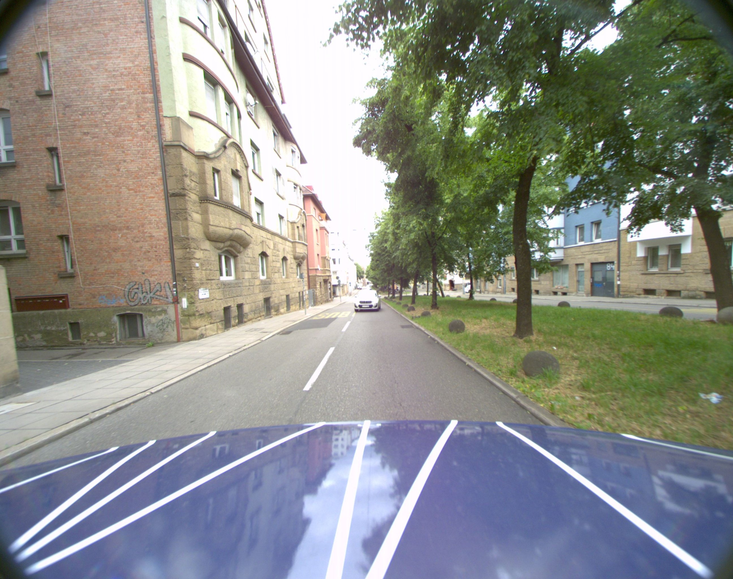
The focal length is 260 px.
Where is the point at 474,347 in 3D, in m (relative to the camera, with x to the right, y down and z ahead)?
(2.60, 1.34, 6.30)

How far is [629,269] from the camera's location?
1819 cm

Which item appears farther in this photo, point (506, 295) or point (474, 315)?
point (506, 295)

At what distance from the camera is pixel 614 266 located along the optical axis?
19.6 meters

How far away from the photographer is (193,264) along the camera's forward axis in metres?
9.45

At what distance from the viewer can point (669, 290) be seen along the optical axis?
1586cm

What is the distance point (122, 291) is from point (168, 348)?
9.00ft

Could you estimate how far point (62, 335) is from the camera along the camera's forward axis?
30.9ft

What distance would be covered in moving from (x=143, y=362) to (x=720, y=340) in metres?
13.5

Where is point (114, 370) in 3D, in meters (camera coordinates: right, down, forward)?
(-6.48, 1.99, 6.58)

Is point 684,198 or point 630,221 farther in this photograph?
point 630,221

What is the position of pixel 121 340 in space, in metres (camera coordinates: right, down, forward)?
(-9.22, 1.80, 9.64)

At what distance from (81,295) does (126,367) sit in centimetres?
523

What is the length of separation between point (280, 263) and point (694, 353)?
18.9m

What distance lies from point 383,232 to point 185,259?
2198 cm

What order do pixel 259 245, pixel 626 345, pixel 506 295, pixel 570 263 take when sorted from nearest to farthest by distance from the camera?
pixel 626 345 → pixel 259 245 → pixel 570 263 → pixel 506 295

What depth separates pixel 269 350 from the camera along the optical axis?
8262 mm

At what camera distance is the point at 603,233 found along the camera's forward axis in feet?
65.9

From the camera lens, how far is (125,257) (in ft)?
30.5

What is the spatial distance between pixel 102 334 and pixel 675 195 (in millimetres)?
18874

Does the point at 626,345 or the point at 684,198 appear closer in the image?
the point at 626,345

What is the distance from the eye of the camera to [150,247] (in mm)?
9274

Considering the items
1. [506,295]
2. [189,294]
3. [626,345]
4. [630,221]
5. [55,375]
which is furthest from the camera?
[506,295]
